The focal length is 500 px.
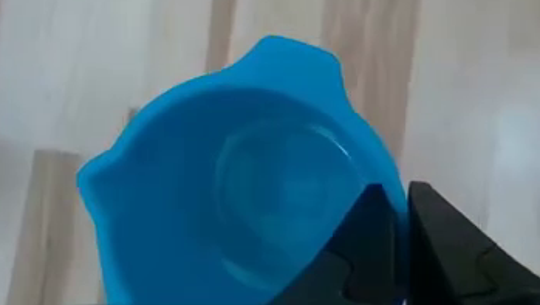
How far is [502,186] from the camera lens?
8.79 inches

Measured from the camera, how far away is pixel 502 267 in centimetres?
6.5

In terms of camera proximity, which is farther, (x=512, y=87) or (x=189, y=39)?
(x=189, y=39)

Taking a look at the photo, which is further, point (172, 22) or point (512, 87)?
point (172, 22)

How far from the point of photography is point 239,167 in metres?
0.128

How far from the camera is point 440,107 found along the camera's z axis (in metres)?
0.229

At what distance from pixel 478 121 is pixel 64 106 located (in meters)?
0.201

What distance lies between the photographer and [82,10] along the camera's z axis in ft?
0.852

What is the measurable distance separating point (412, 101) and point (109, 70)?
0.488 ft

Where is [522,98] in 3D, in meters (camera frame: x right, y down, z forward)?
(0.120, -0.026, 0.223)

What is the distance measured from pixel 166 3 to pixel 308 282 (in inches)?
8.49

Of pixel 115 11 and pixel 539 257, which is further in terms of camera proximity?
pixel 115 11

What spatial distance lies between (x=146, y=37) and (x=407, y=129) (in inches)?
5.33

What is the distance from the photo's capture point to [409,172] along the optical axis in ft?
0.756

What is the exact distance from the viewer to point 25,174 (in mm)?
260

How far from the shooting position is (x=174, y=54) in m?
0.251

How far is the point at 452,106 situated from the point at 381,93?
3.4 cm

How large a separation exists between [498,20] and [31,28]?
23.1 centimetres

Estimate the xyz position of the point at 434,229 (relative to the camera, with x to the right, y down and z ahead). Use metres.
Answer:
(0.026, 0.012, 0.078)

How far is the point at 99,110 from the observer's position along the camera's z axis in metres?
0.256

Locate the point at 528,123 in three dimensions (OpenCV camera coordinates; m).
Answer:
(0.122, -0.014, 0.222)
